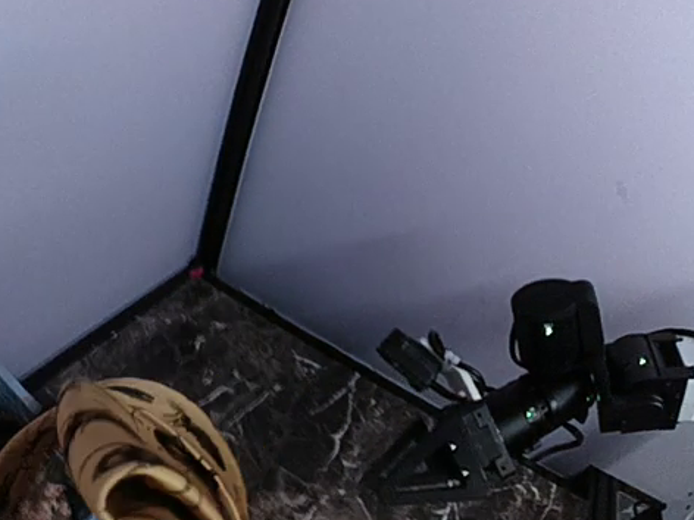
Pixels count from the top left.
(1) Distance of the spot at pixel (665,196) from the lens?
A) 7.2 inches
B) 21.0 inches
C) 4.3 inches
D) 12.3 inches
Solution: B
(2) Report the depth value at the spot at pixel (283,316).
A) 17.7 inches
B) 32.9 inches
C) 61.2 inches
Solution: B
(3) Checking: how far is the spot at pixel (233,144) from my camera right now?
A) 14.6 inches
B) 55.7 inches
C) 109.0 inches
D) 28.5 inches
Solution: D
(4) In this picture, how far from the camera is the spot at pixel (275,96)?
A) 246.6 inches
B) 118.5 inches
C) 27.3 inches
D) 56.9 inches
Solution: C
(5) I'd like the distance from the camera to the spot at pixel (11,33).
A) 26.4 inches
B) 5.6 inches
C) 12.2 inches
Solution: C
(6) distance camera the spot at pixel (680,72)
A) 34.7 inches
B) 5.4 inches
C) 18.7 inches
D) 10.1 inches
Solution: C
